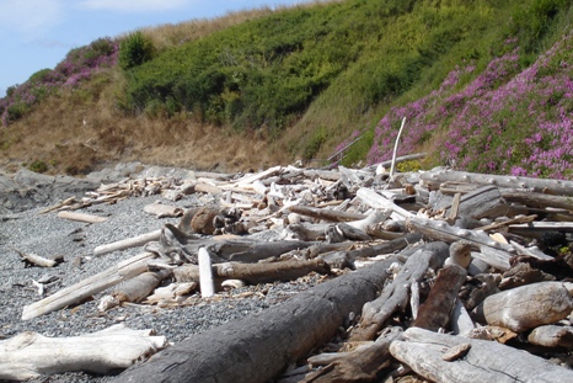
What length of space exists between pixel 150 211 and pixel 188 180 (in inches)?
164

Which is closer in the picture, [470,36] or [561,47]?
[561,47]

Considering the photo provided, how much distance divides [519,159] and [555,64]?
3969mm

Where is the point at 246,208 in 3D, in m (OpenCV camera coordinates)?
(-0.86, 0.37, 14.75)

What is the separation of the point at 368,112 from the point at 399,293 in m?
23.7

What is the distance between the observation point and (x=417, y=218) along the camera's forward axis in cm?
917

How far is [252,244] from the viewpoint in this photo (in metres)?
9.06

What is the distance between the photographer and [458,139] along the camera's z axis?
58.7 feet

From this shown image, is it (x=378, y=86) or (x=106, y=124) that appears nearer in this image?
(x=378, y=86)

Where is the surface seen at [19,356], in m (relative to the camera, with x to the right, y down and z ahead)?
(-2.28, 1.40, 5.77)

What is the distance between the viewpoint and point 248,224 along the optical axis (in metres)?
12.5

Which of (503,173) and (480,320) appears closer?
(480,320)

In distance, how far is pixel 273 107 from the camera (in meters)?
34.1

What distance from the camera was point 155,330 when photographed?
239 inches

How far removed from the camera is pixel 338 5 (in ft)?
130

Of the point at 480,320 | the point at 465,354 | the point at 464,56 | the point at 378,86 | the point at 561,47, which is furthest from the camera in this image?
the point at 378,86

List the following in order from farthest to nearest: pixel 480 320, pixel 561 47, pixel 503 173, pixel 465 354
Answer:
pixel 561 47, pixel 503 173, pixel 480 320, pixel 465 354

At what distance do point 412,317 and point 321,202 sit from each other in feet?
24.7

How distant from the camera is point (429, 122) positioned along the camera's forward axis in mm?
21722

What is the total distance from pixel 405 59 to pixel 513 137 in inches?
589

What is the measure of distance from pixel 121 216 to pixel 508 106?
34.4 feet

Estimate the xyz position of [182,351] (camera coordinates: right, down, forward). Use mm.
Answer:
(-704, 1082, 4606)

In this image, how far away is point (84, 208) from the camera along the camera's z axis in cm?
2297
